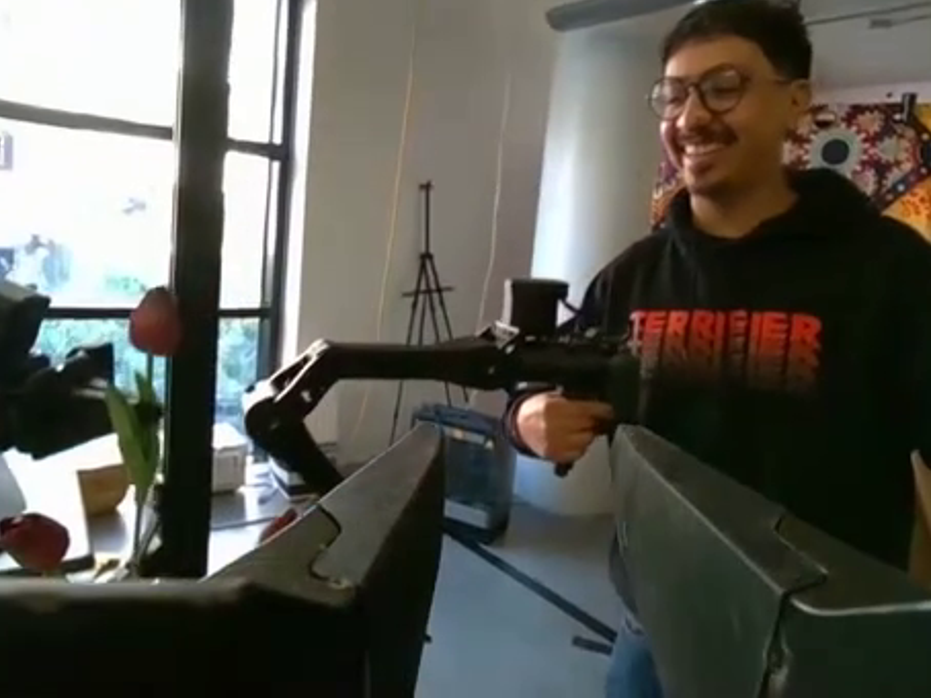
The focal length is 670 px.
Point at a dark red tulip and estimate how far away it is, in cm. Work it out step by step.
Position in the image: (154, 317)
Endpoints: (155, 288), (155, 356)
Apparent span = 356 - 288 = 68 px
Real span ≈ 5.7 cm
Distance from the camera = focal length × real span / apparent span = 670 × 5.7 / 68 = 56.2 cm
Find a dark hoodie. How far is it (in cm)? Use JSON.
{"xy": [839, 358], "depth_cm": 60.5}
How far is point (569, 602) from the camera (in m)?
2.617
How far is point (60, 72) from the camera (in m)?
2.882
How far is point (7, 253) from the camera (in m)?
2.885
